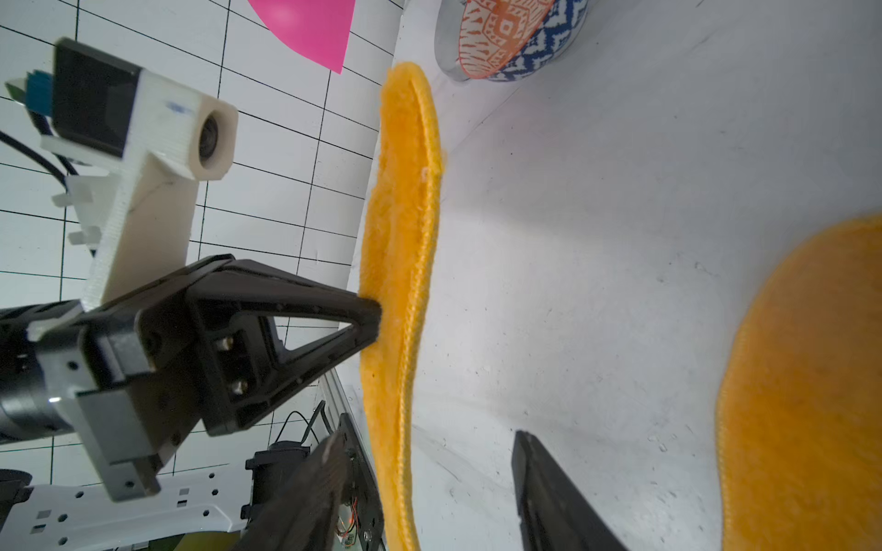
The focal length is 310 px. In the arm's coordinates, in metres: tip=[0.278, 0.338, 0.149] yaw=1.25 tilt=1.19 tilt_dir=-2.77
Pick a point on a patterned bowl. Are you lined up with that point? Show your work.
Patterned bowl: at (534, 42)
Spot straight below the gripper: (644, 428)
Error right in the picture ≈ 0.004 m
Error up in the picture ≈ 0.215 m
Picture right, in the arm's axes = (cos(yaw), sin(yaw)) = (cos(1.25), sin(1.25)) = (0.315, 0.949)
Picture up, in the arm's axes = (-sin(yaw), cos(yaw)) = (-0.949, 0.315)
Move = error right × picture right + error up × picture up = 0.004 × (0.315, 0.949) + 0.215 × (-0.949, 0.315) = (-0.203, 0.072) m
Target = tip + move = (0.278, 0.338) + (-0.203, 0.072) = (0.075, 0.410) m
Length of the move = √((-0.203)² + 0.072²) = 0.215 m
Lined up (within 0.02 m)? 0.215 ≥ 0.02, so no
